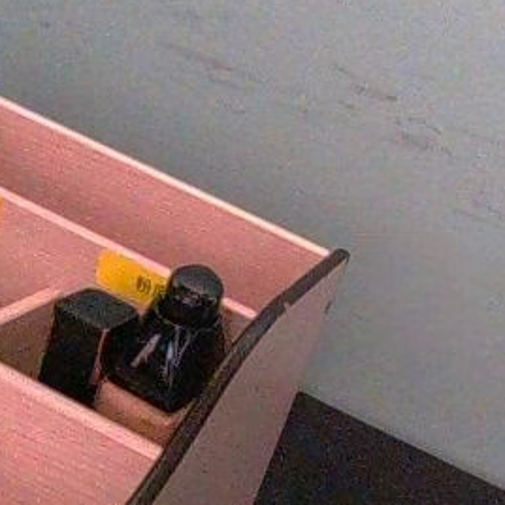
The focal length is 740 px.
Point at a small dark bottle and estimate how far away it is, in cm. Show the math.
Location: (170, 358)
Opposite edges: (146, 400), (217, 276)
Size in the image = √((217 - 146)² + (400 - 276)²) = 143 px
True size ≈ 4.2 cm
Depth = focal length · true size / size in the image = 740 · 4.2 / 143 = 21.7 cm
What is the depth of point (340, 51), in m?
0.389
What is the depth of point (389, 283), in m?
0.427
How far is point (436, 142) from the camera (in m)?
0.392
